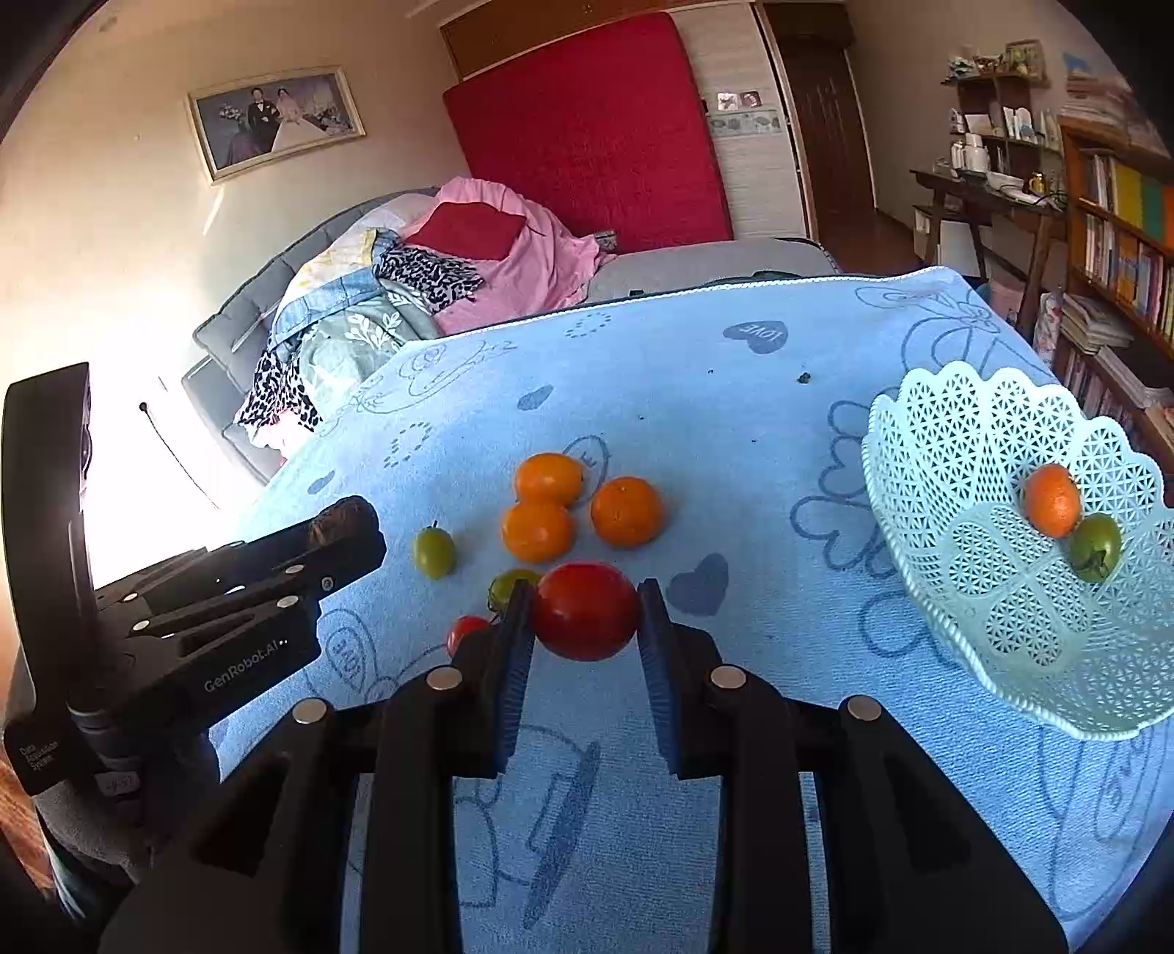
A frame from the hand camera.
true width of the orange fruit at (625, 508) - 0.038 metres
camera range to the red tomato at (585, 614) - 0.112 metres
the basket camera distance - 0.181 metres
